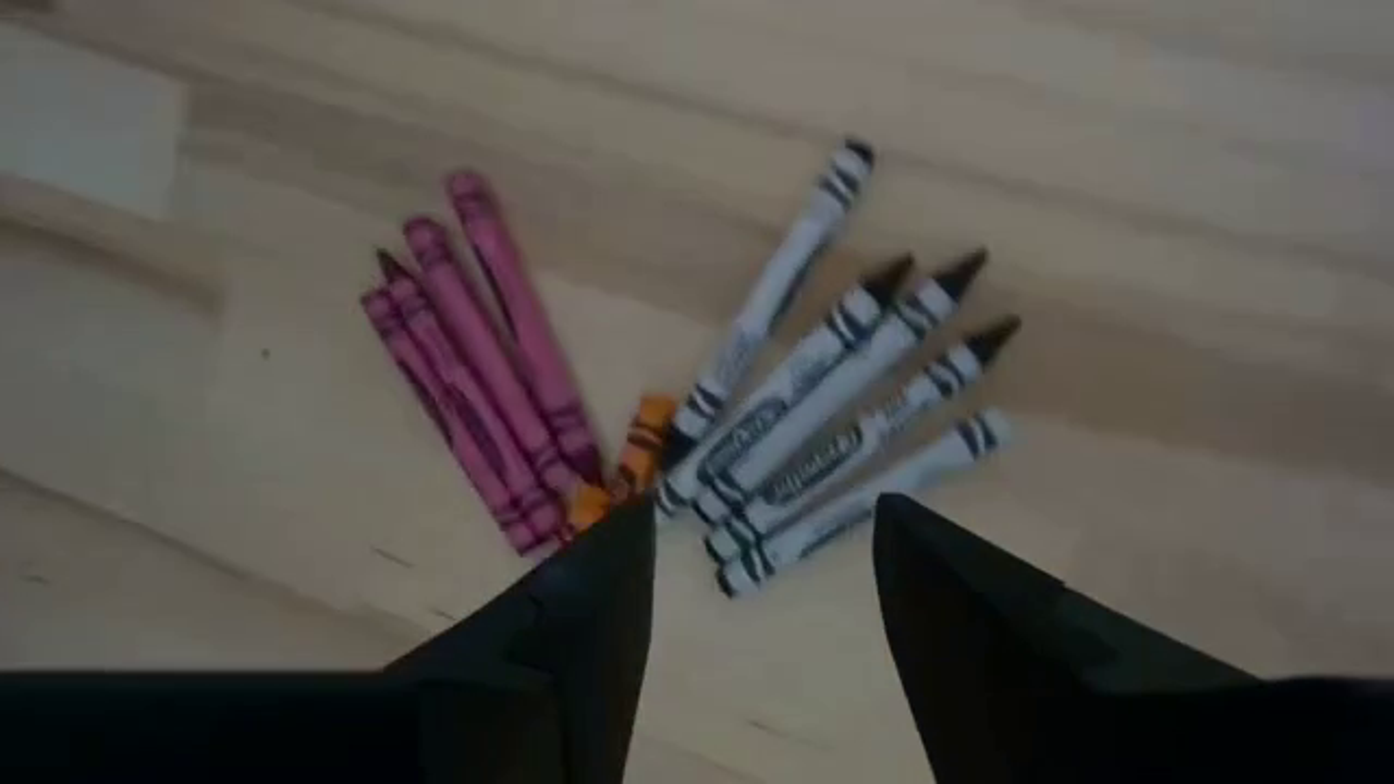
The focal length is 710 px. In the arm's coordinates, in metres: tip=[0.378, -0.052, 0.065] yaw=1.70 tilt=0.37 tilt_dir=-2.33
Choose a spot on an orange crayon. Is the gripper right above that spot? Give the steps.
Orange crayon: pixel (650, 432)
Where the gripper would land: (810, 452)
Error right in the image ≈ -0.041 m
Error up in the image ≈ 0.004 m
Image right, in the arm's axes = (cos(yaw), sin(yaw)) = (cos(1.70), sin(1.70)) = (-0.129, 0.992)
Image up, in the arm's axes = (-sin(yaw), cos(yaw)) = (-0.992, -0.129)
Move = error right * image right + error up * image up = -0.041 * (-0.129, 0.992) + 0.004 * (-0.992, -0.129) = (0.001, -0.041) m
Target = tip + move = (0.378, -0.052) + (0.001, -0.041) = (0.379, -0.093) m
Length of the move = sqrt(0.001^2 + (-0.041)^2) = 0.041 m
Lined up (within 0.02 m)? 0.041 >= 0.02, so no
